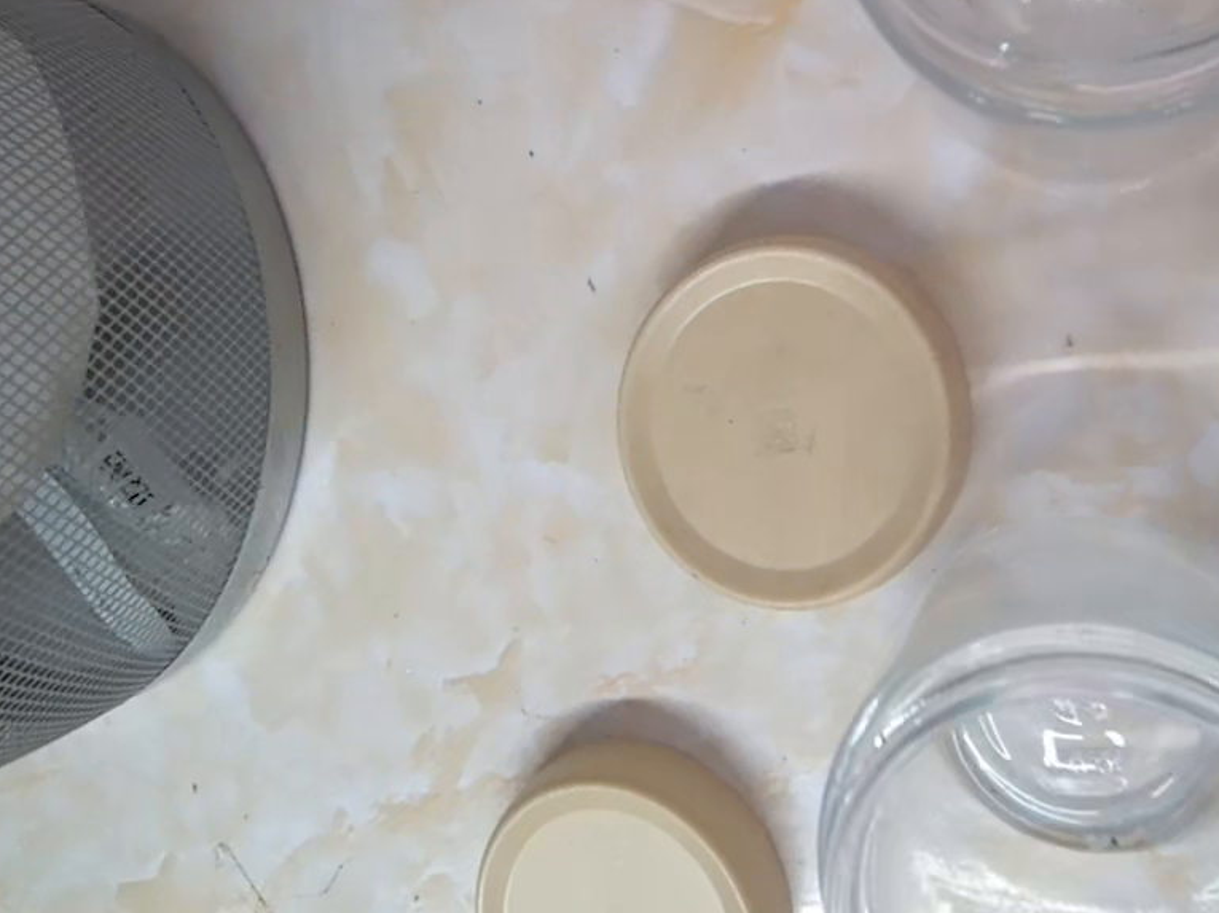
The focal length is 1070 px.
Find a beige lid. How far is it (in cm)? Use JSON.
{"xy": [794, 397], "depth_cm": 25.1}
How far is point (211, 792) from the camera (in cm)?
34.4
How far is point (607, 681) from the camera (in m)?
0.294
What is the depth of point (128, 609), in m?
0.280
